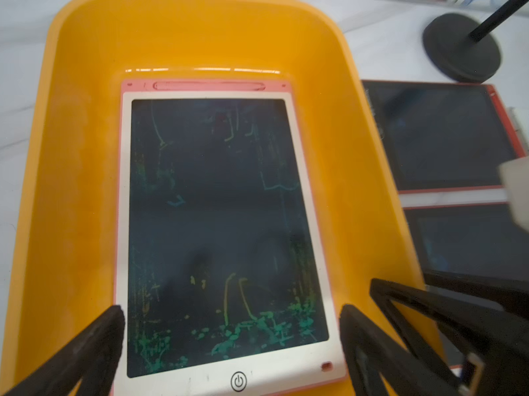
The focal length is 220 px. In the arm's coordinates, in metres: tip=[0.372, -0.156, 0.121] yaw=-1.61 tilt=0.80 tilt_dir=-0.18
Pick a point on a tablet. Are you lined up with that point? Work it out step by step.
Tablet: pixel (224, 292)
Going straight down, the gripper lands at: (216, 295)
Error right in the image ~ 0.007 m
Error up in the image ~ 0.002 m
Image right, in the arm's axes = (cos(yaw), sin(yaw)) = (cos(-1.61), sin(-1.61)) = (-0.039, -0.999)
Image up, in the arm's axes = (-sin(yaw), cos(yaw)) = (0.999, -0.039)
Move = error right * image right + error up * image up = 0.007 * (-0.039, -0.999) + 0.002 * (0.999, -0.039) = (0.002, -0.007) m
New position = tip + move = (0.372, -0.156) + (0.002, -0.007) = (0.374, -0.163) m
Distance to move = sqrt(0.002**2 + (-0.007)**2) = 0.007 m
Lined up (within 0.02 m)? 0.007 < 0.02, so yes
